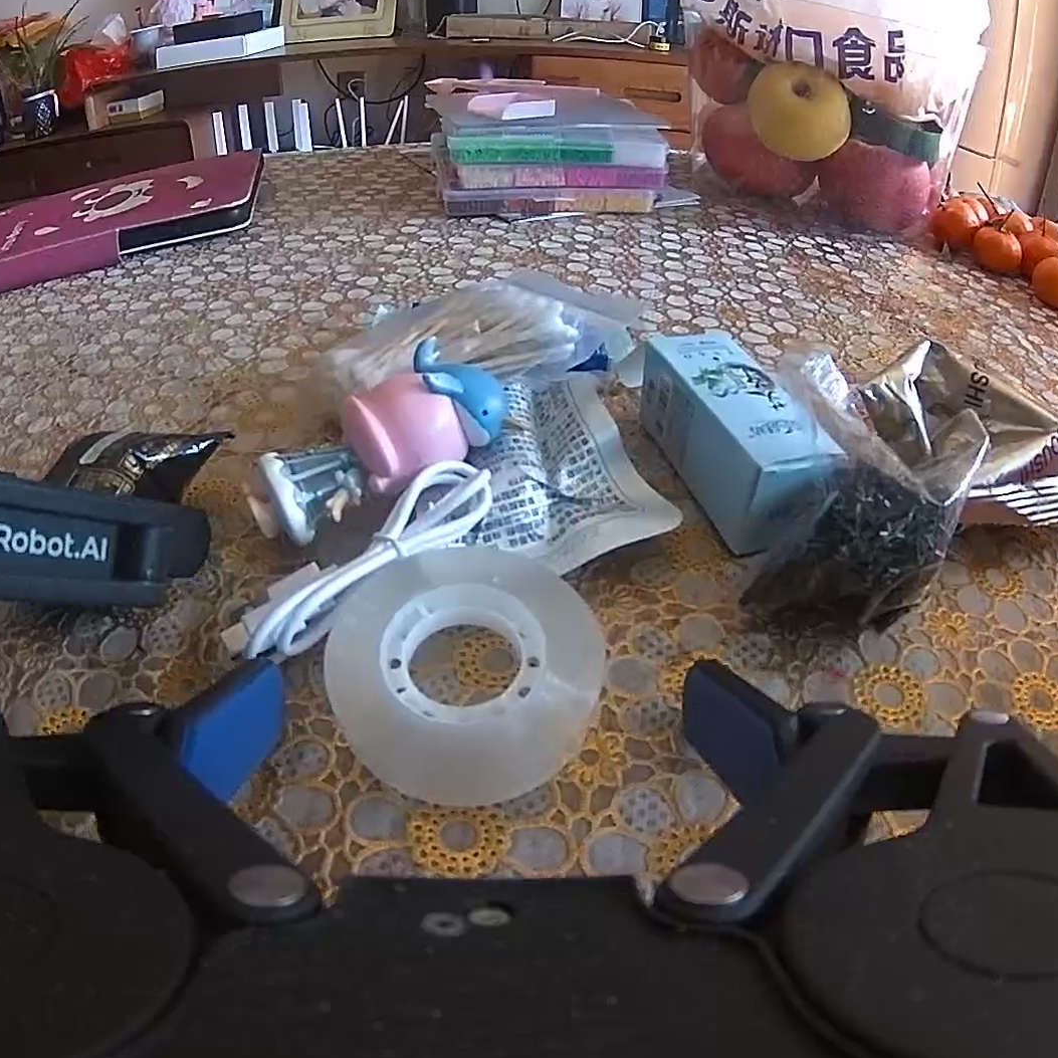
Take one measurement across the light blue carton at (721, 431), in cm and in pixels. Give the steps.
Physical span ≈ 4.0 cm
Endpoints: (676, 469), (779, 383)
Span in the image = √((779 - 676)² + (469 - 383)²) = 134 px
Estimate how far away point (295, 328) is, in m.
0.31
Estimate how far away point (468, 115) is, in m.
0.43
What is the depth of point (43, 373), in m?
0.29
